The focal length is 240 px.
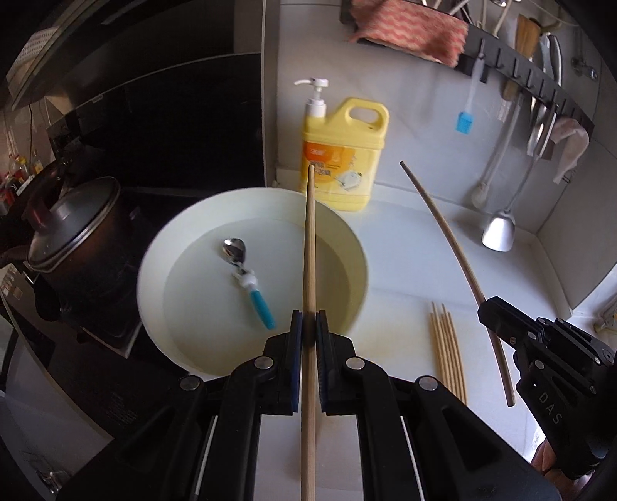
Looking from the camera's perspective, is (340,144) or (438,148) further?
(438,148)

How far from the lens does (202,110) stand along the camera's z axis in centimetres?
33.0

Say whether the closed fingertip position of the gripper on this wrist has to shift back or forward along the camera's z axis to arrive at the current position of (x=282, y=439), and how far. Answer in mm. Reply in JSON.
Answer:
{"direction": "forward", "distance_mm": 68}

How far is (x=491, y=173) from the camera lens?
0.373 metres

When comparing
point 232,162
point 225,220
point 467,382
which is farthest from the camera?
point 232,162

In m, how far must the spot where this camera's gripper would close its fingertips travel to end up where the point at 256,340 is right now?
0.151

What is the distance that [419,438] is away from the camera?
0.164ft

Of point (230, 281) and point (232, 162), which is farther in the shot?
point (232, 162)

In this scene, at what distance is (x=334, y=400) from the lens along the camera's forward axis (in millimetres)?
63

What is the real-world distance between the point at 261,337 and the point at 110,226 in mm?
238

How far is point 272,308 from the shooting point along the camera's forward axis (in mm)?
284

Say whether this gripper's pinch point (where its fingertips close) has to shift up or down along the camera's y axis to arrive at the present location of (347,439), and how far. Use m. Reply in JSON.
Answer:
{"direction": "down", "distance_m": 0.161}

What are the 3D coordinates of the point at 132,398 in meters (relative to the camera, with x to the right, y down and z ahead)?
(-0.227, 0.184, 0.200)

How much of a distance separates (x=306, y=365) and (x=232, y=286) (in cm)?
21.8

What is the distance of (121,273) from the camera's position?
9.92 inches

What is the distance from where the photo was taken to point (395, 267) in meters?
0.365

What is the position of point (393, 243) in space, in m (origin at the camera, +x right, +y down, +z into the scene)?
(0.152, -0.024, 0.402)

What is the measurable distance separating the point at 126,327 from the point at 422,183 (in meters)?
0.607

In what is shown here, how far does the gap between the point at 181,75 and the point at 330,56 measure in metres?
0.263

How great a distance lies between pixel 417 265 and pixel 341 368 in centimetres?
34.3

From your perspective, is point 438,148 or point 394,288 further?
point 438,148

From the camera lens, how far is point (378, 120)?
32.7 centimetres

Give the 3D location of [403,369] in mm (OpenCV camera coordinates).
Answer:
(117, 137, 248)

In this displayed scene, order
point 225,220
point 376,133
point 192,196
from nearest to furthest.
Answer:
1. point 376,133
2. point 225,220
3. point 192,196

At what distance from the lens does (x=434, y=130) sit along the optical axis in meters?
0.359

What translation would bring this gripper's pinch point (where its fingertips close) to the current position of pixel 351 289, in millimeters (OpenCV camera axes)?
(58, 8, 175)

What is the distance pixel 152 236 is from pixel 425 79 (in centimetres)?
54.5
